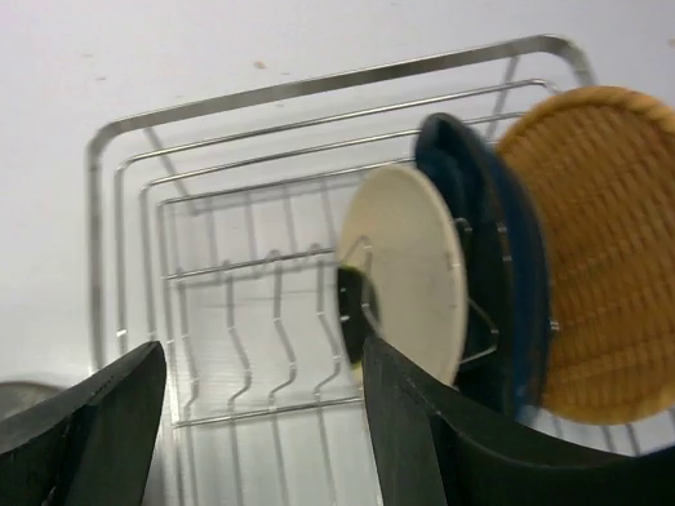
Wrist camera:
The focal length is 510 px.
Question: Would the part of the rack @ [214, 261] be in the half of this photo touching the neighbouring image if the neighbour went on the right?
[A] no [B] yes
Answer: [A] no

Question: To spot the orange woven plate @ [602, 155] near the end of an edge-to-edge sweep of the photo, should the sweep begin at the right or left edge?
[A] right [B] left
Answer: [B] left

